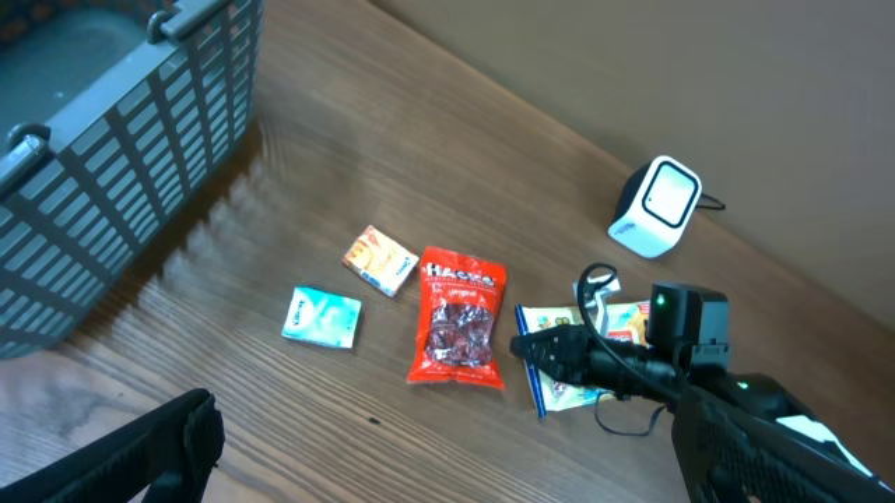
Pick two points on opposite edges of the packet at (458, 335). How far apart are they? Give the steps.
Real size ~ 15.4 cm
Endpoints: (456, 380), (463, 255)
Size in the image = sqrt((463 - 456)**2 + (380 - 255)**2) = 125 px
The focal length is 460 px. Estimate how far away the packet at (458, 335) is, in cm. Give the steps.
Depth = focal length * real size / size in the image = 460 * 15.4 / 125 = 56.7 cm
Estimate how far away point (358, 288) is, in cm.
53.5
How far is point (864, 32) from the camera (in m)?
0.47
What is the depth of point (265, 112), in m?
0.57
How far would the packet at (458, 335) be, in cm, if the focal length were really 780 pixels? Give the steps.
Depth = focal length * real size / size in the image = 780 * 15.4 / 125 = 96.1 cm
